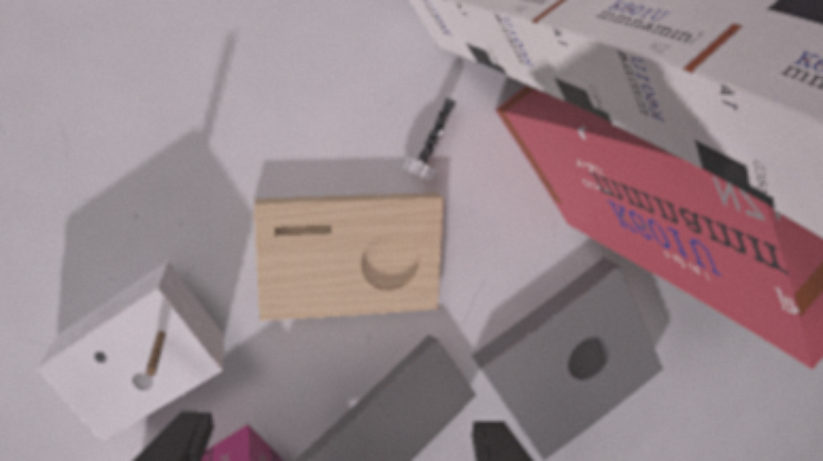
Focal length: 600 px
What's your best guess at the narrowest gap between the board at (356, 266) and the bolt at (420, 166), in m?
0.007
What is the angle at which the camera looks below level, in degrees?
68
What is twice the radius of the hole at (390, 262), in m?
0.026
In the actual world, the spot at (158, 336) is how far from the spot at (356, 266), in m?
0.089
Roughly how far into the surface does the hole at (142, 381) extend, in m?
0.003
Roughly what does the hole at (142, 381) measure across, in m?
0.009
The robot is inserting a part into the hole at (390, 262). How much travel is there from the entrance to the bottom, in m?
0.004
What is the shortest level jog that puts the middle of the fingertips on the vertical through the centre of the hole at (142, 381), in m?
0.077
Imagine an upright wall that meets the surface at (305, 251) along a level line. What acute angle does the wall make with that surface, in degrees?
90
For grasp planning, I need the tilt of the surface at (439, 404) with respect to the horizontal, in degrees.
19
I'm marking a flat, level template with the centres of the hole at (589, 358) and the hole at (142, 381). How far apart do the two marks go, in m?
0.216
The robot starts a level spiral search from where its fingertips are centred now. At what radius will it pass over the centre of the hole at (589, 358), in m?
0.153
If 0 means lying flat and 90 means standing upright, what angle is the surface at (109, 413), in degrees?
0
